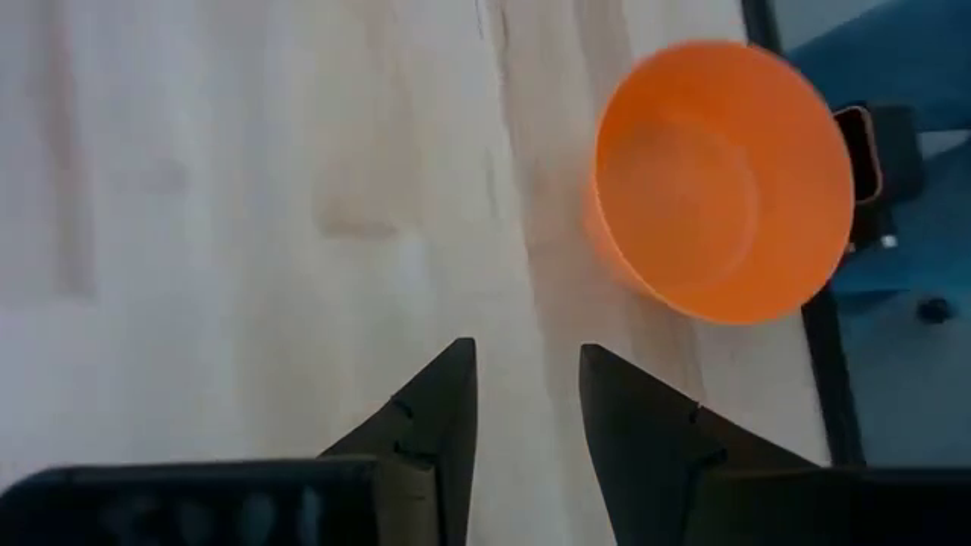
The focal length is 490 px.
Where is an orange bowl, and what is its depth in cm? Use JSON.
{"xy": [719, 211], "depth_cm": 24.8}
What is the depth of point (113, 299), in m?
0.195
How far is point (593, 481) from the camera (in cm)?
22.5
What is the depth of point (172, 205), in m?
0.203
